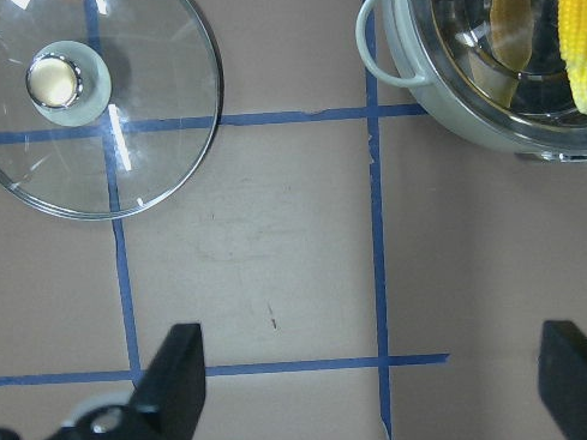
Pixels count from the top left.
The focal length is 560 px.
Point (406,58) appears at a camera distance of 0.389 m.
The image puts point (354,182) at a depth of 0.503 m.
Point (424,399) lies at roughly 0.539 m from the camera.
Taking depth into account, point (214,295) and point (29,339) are 0.182 m apart.
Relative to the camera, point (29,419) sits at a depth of 0.568 m.
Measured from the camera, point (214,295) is 0.532 m away.
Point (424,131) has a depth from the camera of 0.489 m.
